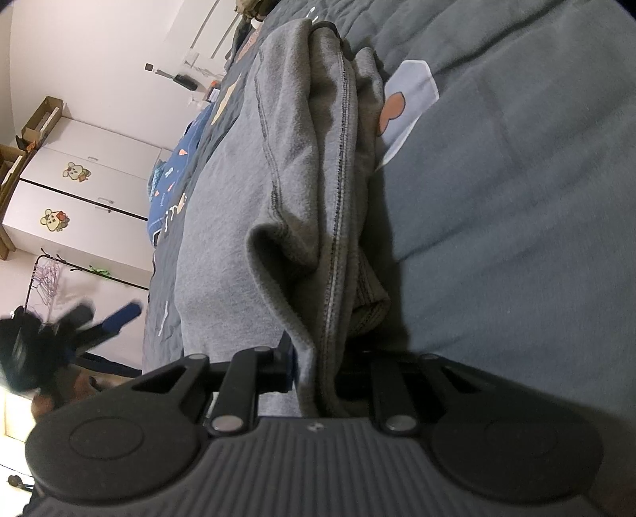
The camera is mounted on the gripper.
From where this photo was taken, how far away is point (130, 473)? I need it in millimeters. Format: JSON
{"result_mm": 37}

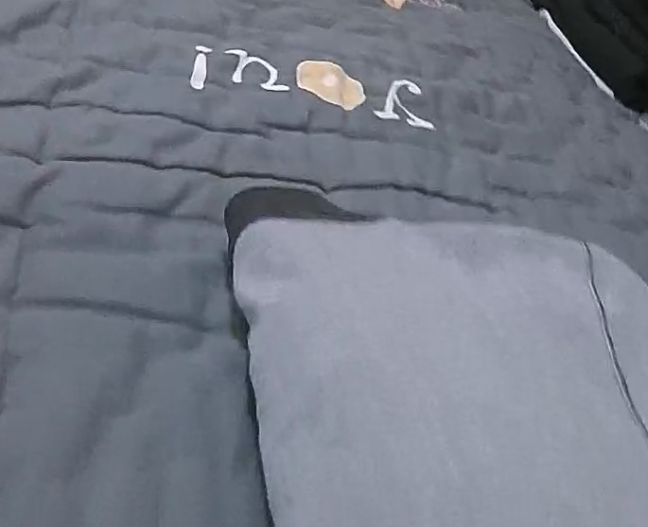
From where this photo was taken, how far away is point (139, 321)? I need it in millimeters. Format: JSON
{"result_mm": 302}

